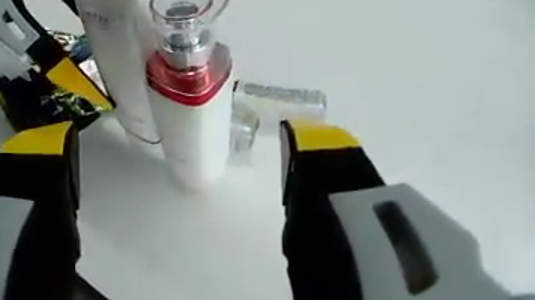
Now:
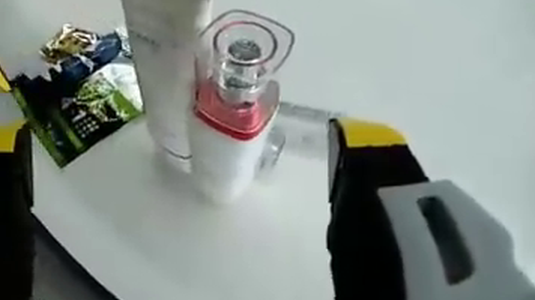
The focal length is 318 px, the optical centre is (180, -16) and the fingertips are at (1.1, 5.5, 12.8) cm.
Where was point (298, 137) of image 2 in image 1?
[274, 119]
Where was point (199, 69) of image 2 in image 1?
[142, 36]
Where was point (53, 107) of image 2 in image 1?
[32, 105]
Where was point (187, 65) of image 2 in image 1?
[132, 35]
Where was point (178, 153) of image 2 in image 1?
[148, 139]
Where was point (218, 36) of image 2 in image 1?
out of view
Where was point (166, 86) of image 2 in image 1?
[121, 63]
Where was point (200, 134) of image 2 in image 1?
[156, 106]
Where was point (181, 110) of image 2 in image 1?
[141, 89]
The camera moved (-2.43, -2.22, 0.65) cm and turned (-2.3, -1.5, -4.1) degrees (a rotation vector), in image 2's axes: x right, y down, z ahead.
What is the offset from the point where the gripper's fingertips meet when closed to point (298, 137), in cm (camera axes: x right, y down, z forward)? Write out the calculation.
Match in image 1: (274, 119)
Lens distortion: too large to triangulate
Estimated depth ≈ 24.6 cm
Right of the camera ≈ 10.5 cm
Down from the camera ≈ 13.6 cm
Offset = (right, down, depth) − fingertips = (10.5, 13.6, 24.6) − (1.1, 5.5, 12.8) = (9.4, 8.1, 11.8) cm
Between the fingers? no
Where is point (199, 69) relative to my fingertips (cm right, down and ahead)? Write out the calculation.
Match in image 1: (142, 36)
Lens distortion: small
With the camera's turn undone = (142, 36) rotated by (2.3, 1.5, 4.1) degrees = (147, 20)
Parallax in x = 147 − 199 = -52 px
Pixels from centre = 147 − 180 = -33 px
Depth = (focal length × move right − pixels from centre × move ahead) / parallax = (318 × (-2.43) − (-33) × 0.65) / (-52) = (-772.74 − (-21.45)) / (-52) = -751.29 / (-52) = 14.4 cm
Right of the camera = (x − centre x) × depth / focal length = (199 − 180) × 14.4 / 318 = 0.9 cm
Down from the camera = (y − centre y) × depth / focal length = (69 − (-16)) × 14.4 / 318 = 3.8 cm
Offset = (right, down, depth) − fingertips = (0.9, 3.8, 14.4) − (1.1, 5.5, 12.8) = (-0.2, -1.7, 1.6) cm
Between the fingers? no
